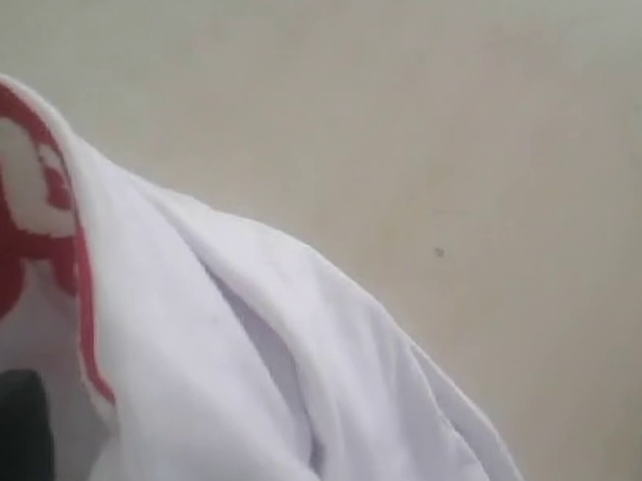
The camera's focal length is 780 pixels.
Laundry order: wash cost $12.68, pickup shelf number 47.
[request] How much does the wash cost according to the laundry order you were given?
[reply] It costs $12.68.
[request] please estimate depth for the shirt at pixel (235, 438)
Answer in centimeters.
[reply] Around 20.4 cm.
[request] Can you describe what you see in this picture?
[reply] A piece of fabric lies in folds on a plain, pale surface, with a dark object poking in at the edge of the view.
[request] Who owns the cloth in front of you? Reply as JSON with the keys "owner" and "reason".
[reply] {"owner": null, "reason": "I can't tell who owns the cloth from a photo."}
[request] What's the distance to point (366, 283) from the camera position, in centimeters?
[reply] Around 33.5 cm.
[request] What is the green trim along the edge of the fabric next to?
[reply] The trim is red, not green, and it runs beside the white part of the fabric.
